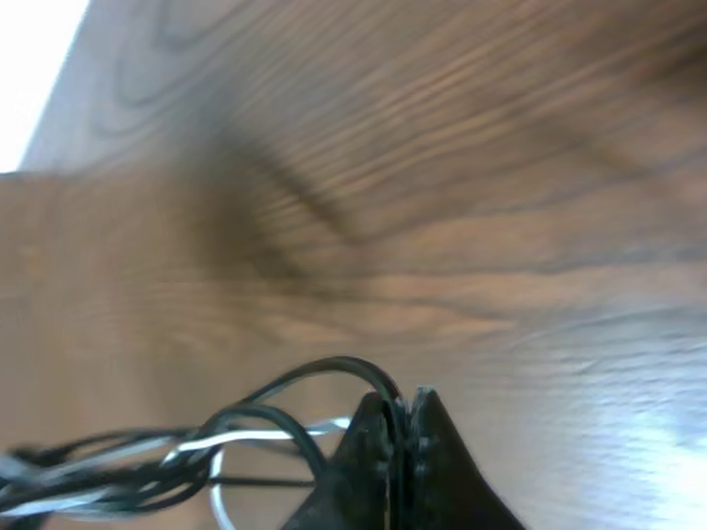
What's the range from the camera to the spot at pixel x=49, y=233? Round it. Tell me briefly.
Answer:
Looks like 79 centimetres.
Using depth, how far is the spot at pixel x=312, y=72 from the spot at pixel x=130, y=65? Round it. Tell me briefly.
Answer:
Estimated: 26 centimetres.
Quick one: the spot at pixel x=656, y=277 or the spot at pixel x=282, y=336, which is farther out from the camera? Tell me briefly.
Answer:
Probably the spot at pixel x=282, y=336.
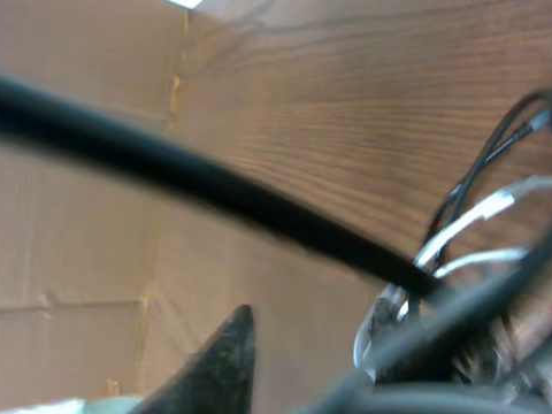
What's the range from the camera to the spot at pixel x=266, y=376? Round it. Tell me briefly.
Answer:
Looks like 39 centimetres.
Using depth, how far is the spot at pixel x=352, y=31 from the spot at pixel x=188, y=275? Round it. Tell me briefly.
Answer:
Estimated: 45 centimetres.
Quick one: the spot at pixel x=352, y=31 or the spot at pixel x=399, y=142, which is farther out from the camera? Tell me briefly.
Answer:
Probably the spot at pixel x=352, y=31.
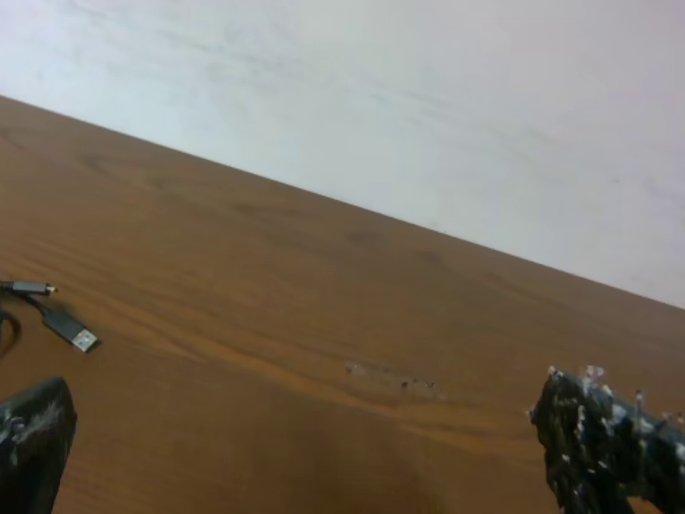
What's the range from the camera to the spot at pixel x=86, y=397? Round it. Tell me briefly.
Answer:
Looks like 27 centimetres.
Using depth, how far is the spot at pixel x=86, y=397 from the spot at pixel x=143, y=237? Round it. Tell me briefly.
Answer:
Estimated: 19 centimetres.
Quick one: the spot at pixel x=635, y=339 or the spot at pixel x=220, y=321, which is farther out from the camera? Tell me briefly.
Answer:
Probably the spot at pixel x=635, y=339.
